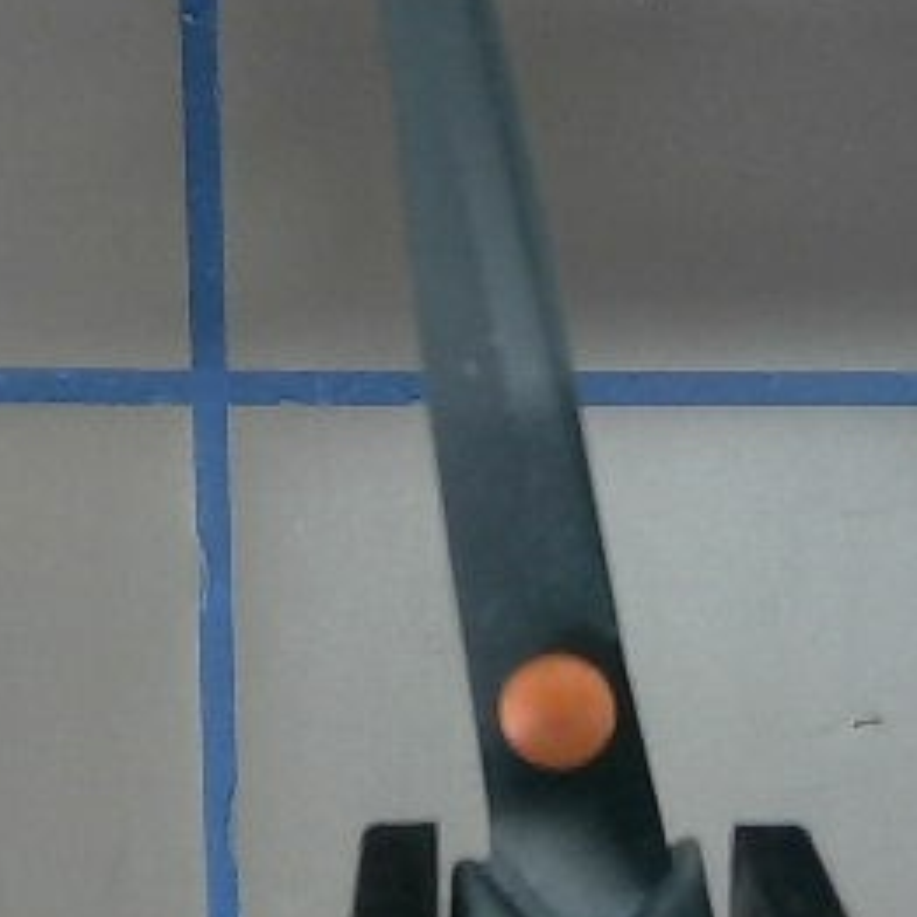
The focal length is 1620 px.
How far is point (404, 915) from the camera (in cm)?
14.0
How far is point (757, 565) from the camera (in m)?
0.474
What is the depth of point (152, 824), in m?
0.477
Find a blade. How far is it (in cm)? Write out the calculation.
Position in the image: (575, 834)
Endpoints: (425, 361), (562, 334)
Apparent size = sqrt((562 - 425)^2 + (361 - 334)^2) = 140 px
Real size ≈ 1.3 cm
Distance from the camera = focal length * real size / apparent size = 1620 * 1.3 / 140 = 15.0 cm
